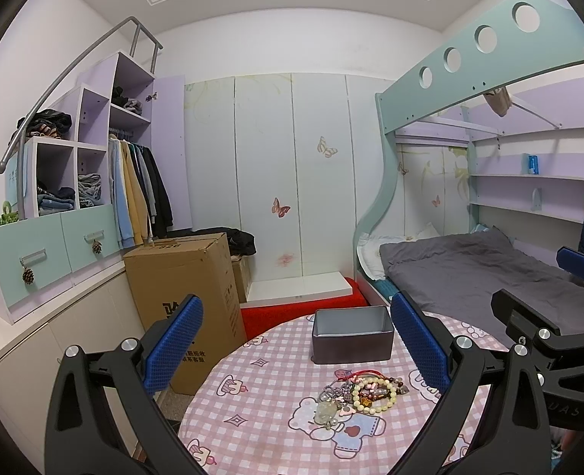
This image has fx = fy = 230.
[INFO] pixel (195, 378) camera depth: 97.0 centimetres
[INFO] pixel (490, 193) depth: 136.5 centimetres
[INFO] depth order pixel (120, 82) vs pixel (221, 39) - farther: pixel (221, 39)
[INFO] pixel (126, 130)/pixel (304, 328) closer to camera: pixel (304, 328)
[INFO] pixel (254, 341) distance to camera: 46.7 centimetres
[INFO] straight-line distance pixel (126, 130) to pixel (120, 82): 37.4 centimetres
